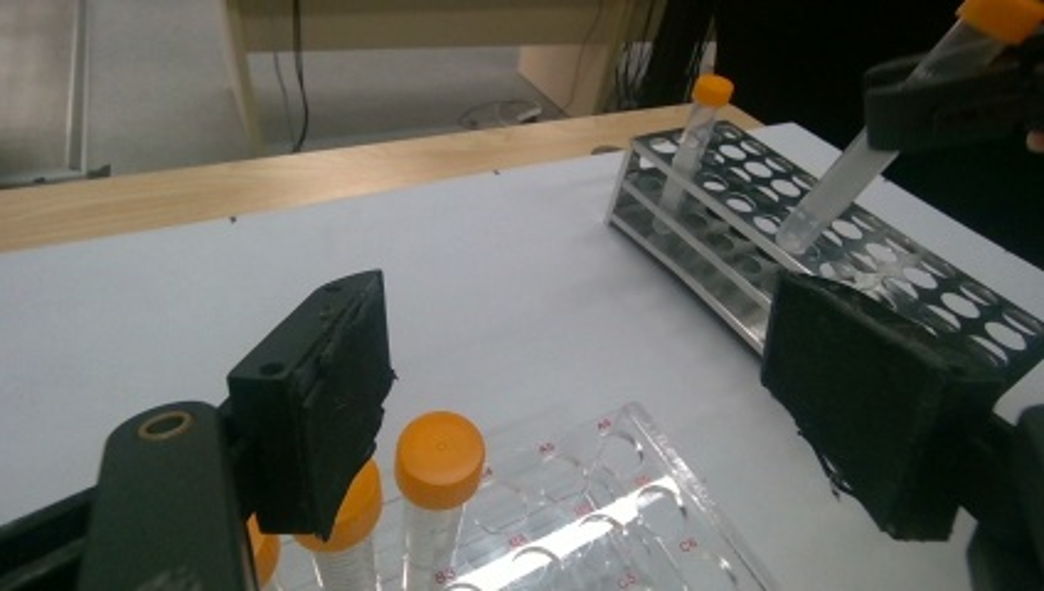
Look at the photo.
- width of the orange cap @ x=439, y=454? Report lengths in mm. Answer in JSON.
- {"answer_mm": 19}
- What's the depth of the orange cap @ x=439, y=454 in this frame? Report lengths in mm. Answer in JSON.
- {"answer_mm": 122}
